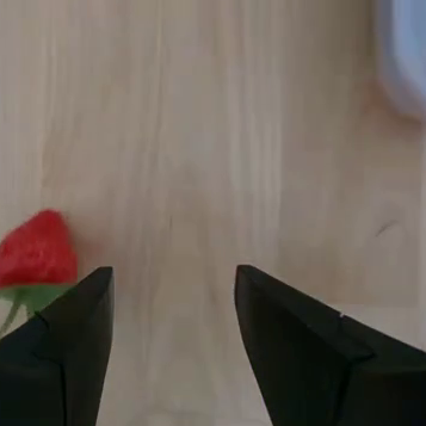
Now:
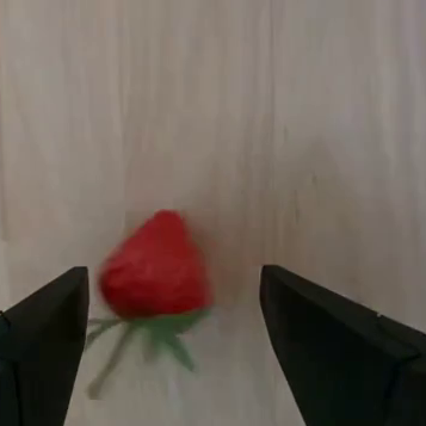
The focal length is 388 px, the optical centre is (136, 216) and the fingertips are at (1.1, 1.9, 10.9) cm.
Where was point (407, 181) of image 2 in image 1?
[245, 200]
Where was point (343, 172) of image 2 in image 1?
[202, 190]
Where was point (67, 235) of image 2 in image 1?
out of view
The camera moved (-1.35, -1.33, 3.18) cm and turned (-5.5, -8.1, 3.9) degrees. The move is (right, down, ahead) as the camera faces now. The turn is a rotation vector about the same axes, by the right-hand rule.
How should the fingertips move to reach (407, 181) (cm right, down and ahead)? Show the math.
Same point in image 1: (245, 200)
Lens distortion: small
Corrected for the turn = (245, 200) rotated by (5.5, 8.1, -3.9) degrees = (306, 151)
Parallax in x = 306 - 407 = -101 px
Pixels from centre = 306 - 136 = 170 px
Depth = (focal length * move right - pixels from centre * move ahead) / parallax = (388 * (-1.35) - 170 * 3.18) / (-101) = (-523.8 - 540.6) / (-101) = -1064.4 / (-101) = 10.5 cm
Right of the camera = (x - centre x) * depth / focal length = (407 - 136) * 10.5 / 388 = 7.3 cm
Down from the camera = (y - centre y) * depth / focal length = (181 - 216) * 10.5 / 388 = -0.9 cm
Offset = (right, down, depth) - fingertips = (7.3, -0.9, 10.5) - (1.1, 1.9, 10.9) = (6.2, -2.8, -0.4) cm
Would the fingertips close on that exact spot? no
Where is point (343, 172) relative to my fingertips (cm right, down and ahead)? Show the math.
Same point in image 1: (202, 190)
Lens distortion: small
Corrected for the turn = (202, 190) rotated by (5.5, 8.1, -3.9) degrees = (258, 144)
Parallax in x = 258 - 343 = -85 px
Pixels from centre = 258 - 136 = 122 px
Depth = (focal length * move right - pixels from centre * move ahead) / parallax = (388 * (-1.35) - 122 * 3.18) / (-85) = (-523.8 - 387.96) / (-85) = -911.76 / (-85) = 10.7 cm
Right of the camera = (x - centre x) * depth / focal length = (343 - 136) * 10.7 / 388 = 5.7 cm
Down from the camera = (y - centre y) * depth / focal length = (172 - 216) * 10.7 / 388 = -1.2 cm
Offset = (right, down, depth) - fingertips = (5.7, -1.2, 10.7) - (1.1, 1.9, 10.9) = (4.6, -3.1, -0.2) cm
Would the fingertips close on that exact spot? no
